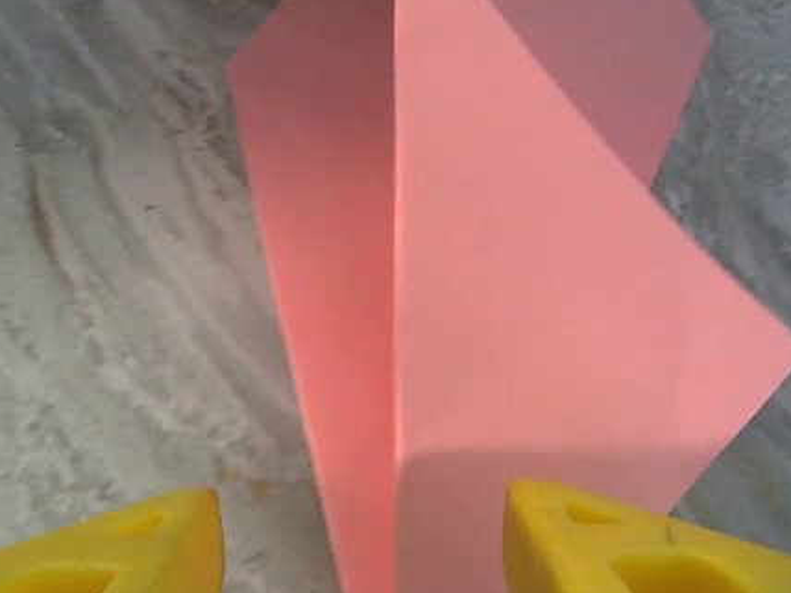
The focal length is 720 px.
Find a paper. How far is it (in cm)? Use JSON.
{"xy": [499, 314], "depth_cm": 11.5}
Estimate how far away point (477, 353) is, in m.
0.114
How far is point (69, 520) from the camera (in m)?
0.120
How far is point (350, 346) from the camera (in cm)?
14.3
